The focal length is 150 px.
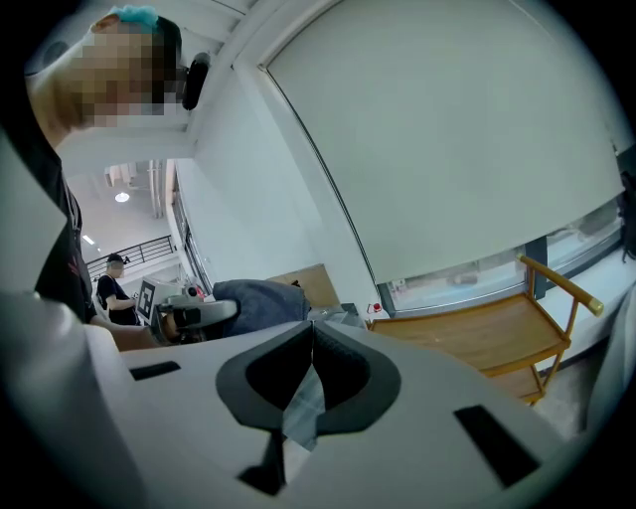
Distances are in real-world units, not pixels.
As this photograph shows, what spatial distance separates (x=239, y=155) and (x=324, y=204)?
738 mm

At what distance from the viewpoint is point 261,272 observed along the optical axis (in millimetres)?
1067

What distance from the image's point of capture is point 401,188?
601mm

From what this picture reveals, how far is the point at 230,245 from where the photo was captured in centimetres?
127.9

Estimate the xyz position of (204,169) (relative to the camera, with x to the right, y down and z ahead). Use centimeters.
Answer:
(-121.3, -87.2, 128.6)

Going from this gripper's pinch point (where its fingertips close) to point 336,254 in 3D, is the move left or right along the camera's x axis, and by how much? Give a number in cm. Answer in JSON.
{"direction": "right", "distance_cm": 9.4}

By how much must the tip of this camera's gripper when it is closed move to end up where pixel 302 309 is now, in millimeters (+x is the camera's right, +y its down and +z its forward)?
(-12, 29, 91)

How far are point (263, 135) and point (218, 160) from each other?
26.99 inches

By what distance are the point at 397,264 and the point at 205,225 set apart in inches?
80.80

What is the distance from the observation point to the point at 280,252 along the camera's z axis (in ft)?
2.848

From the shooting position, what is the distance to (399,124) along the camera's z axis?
50.8 centimetres

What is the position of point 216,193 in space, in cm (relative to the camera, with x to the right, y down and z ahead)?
(-94.5, -53.4, 121.5)

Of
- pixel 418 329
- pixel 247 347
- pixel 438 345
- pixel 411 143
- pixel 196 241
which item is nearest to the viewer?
pixel 247 347

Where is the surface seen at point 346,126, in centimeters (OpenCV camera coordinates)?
(15.7, -64.3, 64.6)

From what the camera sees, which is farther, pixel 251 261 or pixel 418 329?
pixel 251 261

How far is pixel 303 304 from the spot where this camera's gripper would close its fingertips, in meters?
0.098

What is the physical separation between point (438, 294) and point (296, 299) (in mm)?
1104

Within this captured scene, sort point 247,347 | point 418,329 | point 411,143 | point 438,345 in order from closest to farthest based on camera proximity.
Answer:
point 247,347 < point 438,345 < point 418,329 < point 411,143

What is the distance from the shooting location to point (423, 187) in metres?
0.545

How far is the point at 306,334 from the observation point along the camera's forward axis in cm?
9.7

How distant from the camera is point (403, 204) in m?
0.617

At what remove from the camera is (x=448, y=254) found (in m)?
0.548

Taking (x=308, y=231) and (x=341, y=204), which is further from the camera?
(x=341, y=204)

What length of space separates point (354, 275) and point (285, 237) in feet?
1.357

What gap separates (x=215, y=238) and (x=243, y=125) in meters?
1.195

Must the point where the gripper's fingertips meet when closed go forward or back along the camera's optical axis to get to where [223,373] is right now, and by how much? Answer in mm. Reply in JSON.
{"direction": "back", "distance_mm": 65}
